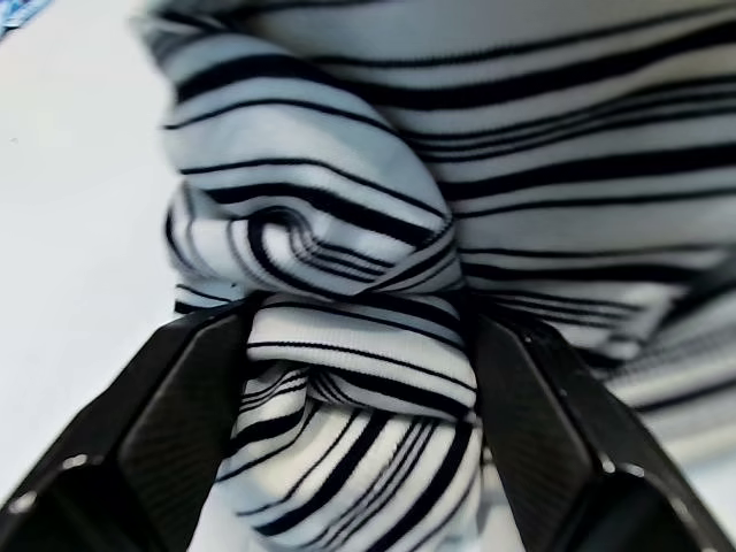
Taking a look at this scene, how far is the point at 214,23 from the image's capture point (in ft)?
0.20

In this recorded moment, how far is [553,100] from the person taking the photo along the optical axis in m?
0.06

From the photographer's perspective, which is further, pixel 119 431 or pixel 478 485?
pixel 478 485

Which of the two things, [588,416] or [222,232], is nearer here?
[588,416]

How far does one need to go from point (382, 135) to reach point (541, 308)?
0.178 ft

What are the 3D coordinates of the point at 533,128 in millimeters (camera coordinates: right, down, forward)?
(29, -29, 61)

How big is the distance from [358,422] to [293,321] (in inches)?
1.15

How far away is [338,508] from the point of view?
85mm

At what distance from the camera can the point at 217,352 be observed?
0.07 metres

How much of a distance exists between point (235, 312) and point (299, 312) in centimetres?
1.4

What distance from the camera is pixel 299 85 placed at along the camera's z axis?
2.46 inches

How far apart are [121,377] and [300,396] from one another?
3.6cm

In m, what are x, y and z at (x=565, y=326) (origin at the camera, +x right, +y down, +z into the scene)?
(0.046, 0.007, 0.082)

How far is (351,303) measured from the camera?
83 millimetres

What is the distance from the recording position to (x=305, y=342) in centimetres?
7.8

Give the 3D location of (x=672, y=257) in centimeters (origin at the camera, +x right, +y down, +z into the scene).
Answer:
(5.9, -0.7, 6.8)

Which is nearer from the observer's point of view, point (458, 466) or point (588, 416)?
point (588, 416)

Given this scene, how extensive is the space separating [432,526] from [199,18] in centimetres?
11.5

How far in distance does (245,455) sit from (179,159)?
6.8cm

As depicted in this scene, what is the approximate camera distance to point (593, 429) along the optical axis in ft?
0.17

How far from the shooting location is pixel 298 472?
8.4 centimetres
